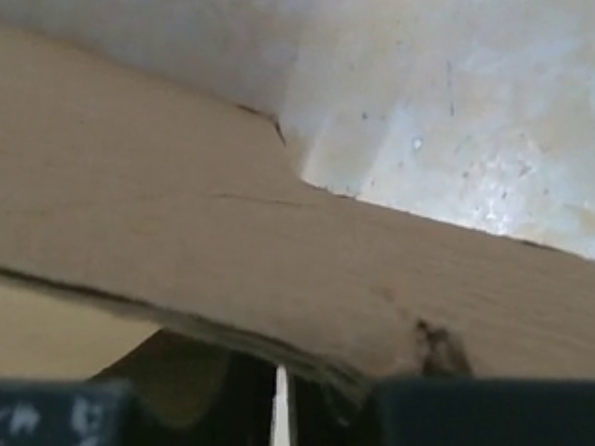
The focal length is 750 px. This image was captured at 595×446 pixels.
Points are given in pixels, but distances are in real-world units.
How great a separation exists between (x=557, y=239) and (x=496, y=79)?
77mm

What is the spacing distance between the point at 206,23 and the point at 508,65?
0.437ft

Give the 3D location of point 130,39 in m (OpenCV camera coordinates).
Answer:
(-0.075, -0.083, 0.329)

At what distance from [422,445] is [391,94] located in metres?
0.301

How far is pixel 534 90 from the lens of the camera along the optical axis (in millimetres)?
321

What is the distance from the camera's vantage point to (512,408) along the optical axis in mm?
35

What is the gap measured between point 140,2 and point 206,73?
43 millimetres

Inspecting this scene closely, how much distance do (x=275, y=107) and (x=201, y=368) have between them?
0.850ft

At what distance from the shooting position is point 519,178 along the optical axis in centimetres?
33.1

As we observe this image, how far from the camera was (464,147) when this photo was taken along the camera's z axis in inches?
12.98

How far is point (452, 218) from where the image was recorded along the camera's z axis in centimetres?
33.8

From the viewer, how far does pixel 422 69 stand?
323mm

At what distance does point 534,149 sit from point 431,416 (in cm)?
31.1

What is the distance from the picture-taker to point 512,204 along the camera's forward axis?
334 millimetres

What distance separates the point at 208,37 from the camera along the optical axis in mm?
326

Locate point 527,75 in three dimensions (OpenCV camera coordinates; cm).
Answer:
(10.0, -6.4, 32.0)

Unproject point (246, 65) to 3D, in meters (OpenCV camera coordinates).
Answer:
(-0.022, -0.070, 0.328)

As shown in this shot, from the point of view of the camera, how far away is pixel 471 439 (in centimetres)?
3.4
